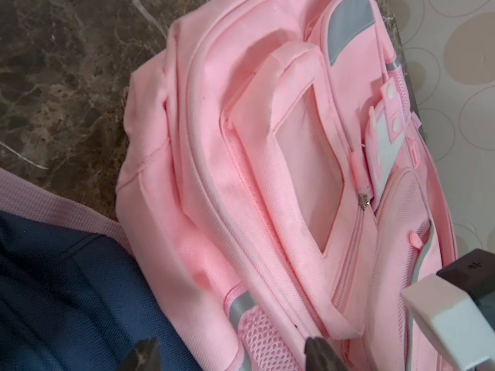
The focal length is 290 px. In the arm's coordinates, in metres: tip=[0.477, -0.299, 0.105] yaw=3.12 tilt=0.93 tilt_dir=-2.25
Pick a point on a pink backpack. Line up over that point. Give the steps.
Pink backpack: at (284, 217)
Spot straight below the gripper: (181, 331)
Error right in the picture ~ 0.043 m
Error up in the picture ~ 0.045 m
Picture right, in the arm's axes = (cos(yaw), sin(yaw)) = (cos(3.12), sin(3.12)) = (-1.000, 0.022)
Picture up, in the arm's axes = (-sin(yaw), cos(yaw)) = (-0.022, -1.000)
Move = error right * picture right + error up * picture up = 0.043 * (-1.000, 0.022) + 0.045 * (-0.022, -1.000) = (-0.044, -0.044) m
Goal = tip + move = (0.477, -0.299) + (-0.044, -0.044) = (0.433, -0.343) m
Length of the move = sqrt((-0.044)**2 + (-0.044)**2) = 0.062 m
Already lined up (within 0.02 m)? 0.062 >= 0.02, so no
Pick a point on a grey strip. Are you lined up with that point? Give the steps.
Grey strip: at (244, 302)
Spot straight below the gripper: (181, 331)
Error right in the picture ~ 0.026 m
Error up in the picture ~ 0.009 m
Picture right, in the arm's axes = (cos(yaw), sin(yaw)) = (cos(3.12), sin(3.12)) = (-1.000, 0.022)
Picture up, in the arm's axes = (-sin(yaw), cos(yaw)) = (-0.022, -1.000)
Move = error right * picture right + error up * picture up = 0.026 * (-1.000, 0.022) + 0.009 * (-0.022, -1.000) = (-0.026, -0.008) m
Goal = tip + move = (0.477, -0.299) + (-0.026, -0.008) = (0.451, -0.307) m
Length of the move = sqrt((-0.026)**2 + (-0.008)**2) = 0.027 m
Lined up (within 0.02 m)? 0.027 >= 0.02, so no
